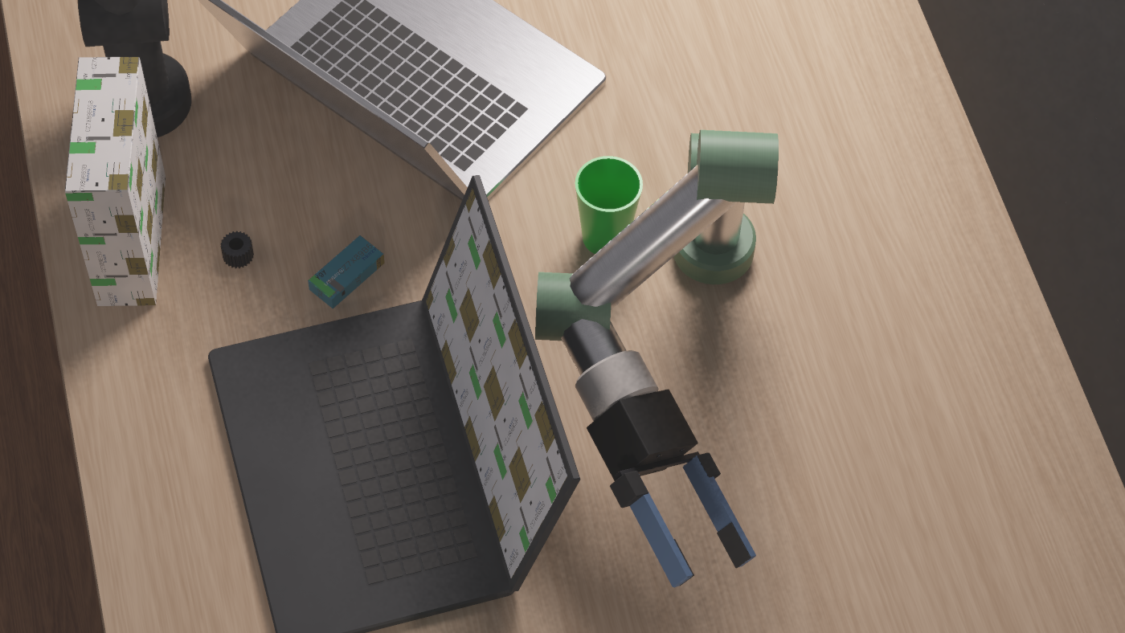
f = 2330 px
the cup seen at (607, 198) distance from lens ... 8.3 ft
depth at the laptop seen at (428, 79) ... 8.6 ft
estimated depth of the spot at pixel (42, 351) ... 10.9 ft
